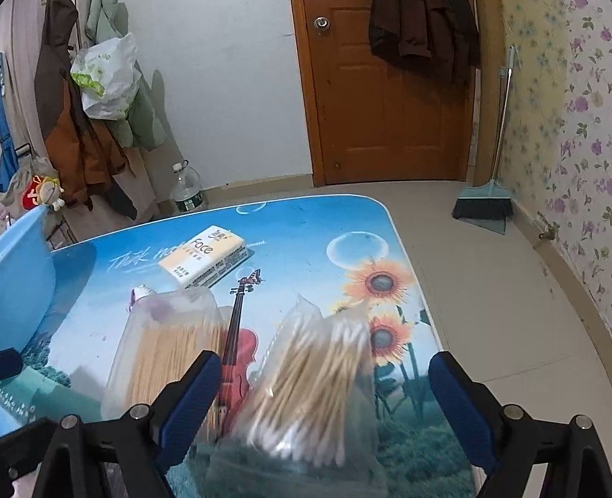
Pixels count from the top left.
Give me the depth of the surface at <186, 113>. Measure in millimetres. Roughly 1285 mm.
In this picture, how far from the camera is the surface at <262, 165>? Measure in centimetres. Maybe 149.5 cm.
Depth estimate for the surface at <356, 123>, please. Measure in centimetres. Roughly 131.8 cm from the viewpoint.
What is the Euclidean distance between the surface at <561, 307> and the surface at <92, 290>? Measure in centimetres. roughly 125.0 cm
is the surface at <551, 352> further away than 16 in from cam Yes.
